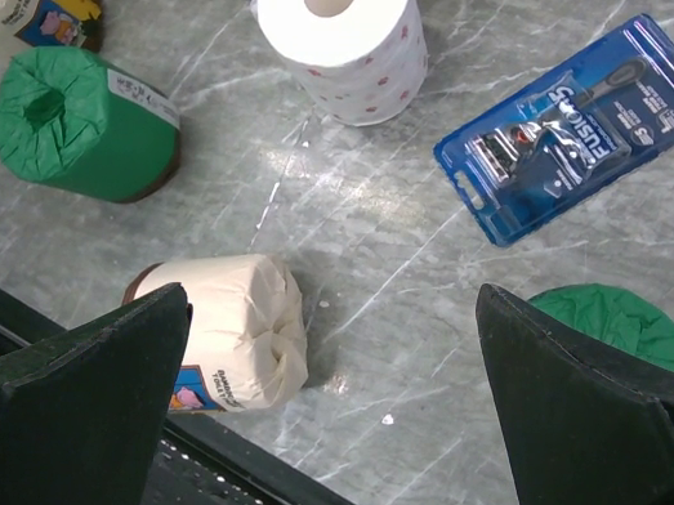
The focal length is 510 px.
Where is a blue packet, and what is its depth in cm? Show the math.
Position in the image: (626, 98)
Opposite edges: (544, 75), (611, 182)
Size in pixels = √((611 - 544)² + (182 - 75)²) = 126 px
True size ≈ 10.0 cm
Depth = focal length · true size / size in pixels = 510 · 10.0 / 126 = 40.5 cm
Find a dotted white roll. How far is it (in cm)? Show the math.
Position in the image: (340, 18)
Opposite edges: (269, 42), (416, 8)
Size in pixels = √((416 - 269)² + (42 - 8)²) = 151 px
True size ≈ 10.2 cm
Depth = focal length · true size / size in pixels = 510 · 10.2 / 151 = 34.5 cm
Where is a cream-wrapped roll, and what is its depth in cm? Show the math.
Position in the image: (245, 356)
Opposite edges: (209, 259), (224, 410)
Size in pixels = √((224 - 209)² + (410 - 259)²) = 152 px
True size ≈ 10.8 cm
Depth = focal length · true size / size in pixels = 510 · 10.8 / 152 = 36.2 cm
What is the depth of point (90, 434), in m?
0.095
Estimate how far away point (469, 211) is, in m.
0.411
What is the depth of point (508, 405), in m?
0.121
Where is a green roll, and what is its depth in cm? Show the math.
Position in the image: (79, 126)
Opposite edges: (72, 190), (104, 60)
Size in pixels = √((104 - 72)² + (190 - 60)²) = 134 px
True size ≈ 10.8 cm
Depth = focal length · true size / size in pixels = 510 · 10.8 / 134 = 41.1 cm
